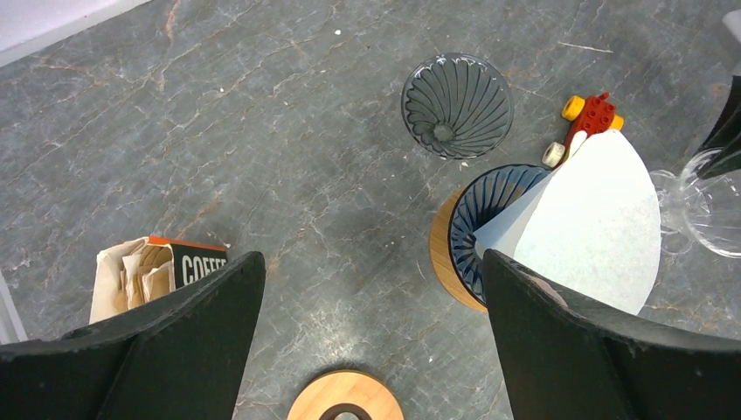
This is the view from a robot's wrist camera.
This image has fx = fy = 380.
You're trying to reach the wooden stand @ x=346, y=391. Move left or right?
left
From where this photo was taken, how far away is the wooden stand @ x=346, y=391? Round it.
38 cm
